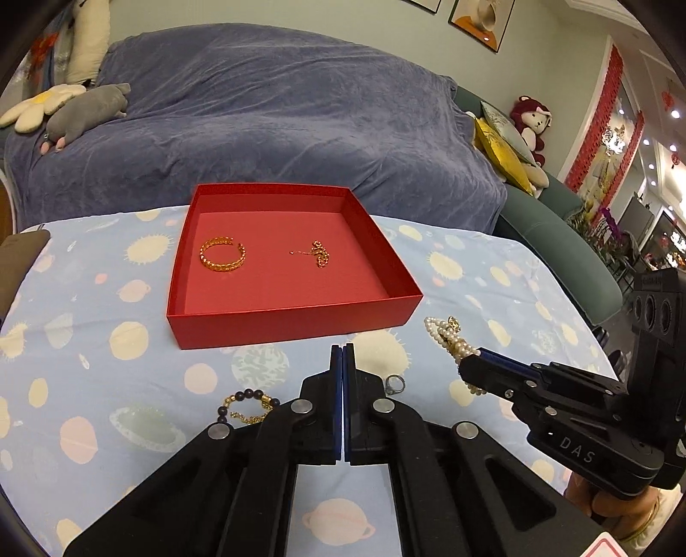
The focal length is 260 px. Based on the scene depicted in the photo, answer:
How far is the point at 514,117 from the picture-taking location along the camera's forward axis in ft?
4.908

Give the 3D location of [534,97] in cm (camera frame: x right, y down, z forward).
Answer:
(159.1, -159.6, 134.6)

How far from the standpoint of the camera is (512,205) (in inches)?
42.02

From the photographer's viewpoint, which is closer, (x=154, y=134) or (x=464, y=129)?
(x=154, y=134)

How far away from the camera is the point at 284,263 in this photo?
32.3 cm

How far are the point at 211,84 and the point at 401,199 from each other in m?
0.949

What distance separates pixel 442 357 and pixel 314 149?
2.366 feet

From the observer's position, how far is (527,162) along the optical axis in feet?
4.379

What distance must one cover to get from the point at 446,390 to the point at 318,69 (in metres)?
1.300

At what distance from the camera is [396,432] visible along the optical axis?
0.067 metres

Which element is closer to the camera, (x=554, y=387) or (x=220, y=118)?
(x=554, y=387)

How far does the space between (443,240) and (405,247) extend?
118 mm

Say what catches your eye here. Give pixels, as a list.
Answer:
- small silver ring (395, 382)

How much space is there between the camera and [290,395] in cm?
20.9

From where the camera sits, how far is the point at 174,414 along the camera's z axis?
0.535 ft

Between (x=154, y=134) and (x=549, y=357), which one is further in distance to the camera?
(x=154, y=134)

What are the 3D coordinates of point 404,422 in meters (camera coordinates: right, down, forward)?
(0.018, 0.040, 0.071)

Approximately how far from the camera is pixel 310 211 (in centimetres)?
41.9
